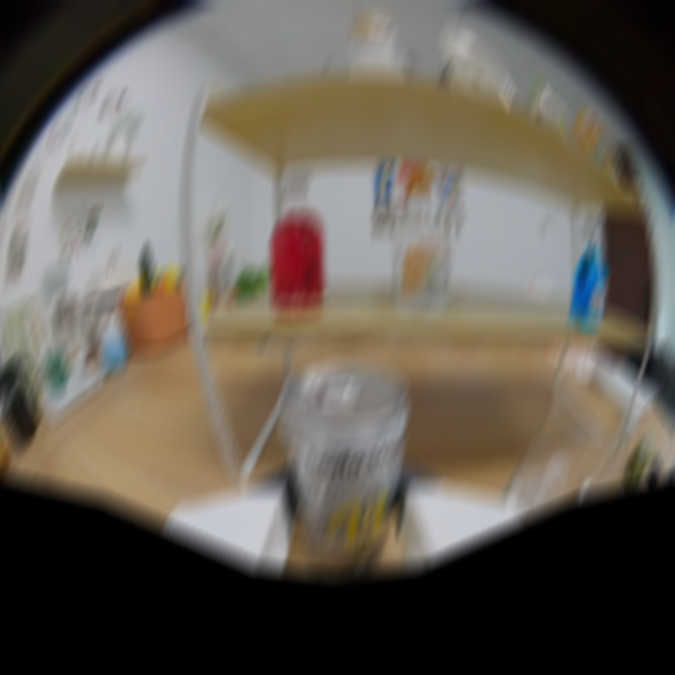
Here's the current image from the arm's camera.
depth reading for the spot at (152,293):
19.5 in.
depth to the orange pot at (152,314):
20.1 in.
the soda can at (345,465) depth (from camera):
3.4 in.
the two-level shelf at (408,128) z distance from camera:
6.4 in.
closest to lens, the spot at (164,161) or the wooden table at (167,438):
The wooden table at (167,438).
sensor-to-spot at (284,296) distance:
6.8 in.
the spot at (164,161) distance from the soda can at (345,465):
53.4 in.
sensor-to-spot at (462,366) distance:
18.0 in.
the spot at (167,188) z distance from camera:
33.9 in.
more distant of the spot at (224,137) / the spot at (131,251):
The spot at (131,251).
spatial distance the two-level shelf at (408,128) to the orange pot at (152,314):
24.4 in.
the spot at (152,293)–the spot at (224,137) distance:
18.9 in.
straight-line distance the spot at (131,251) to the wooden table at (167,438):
35.1 in.
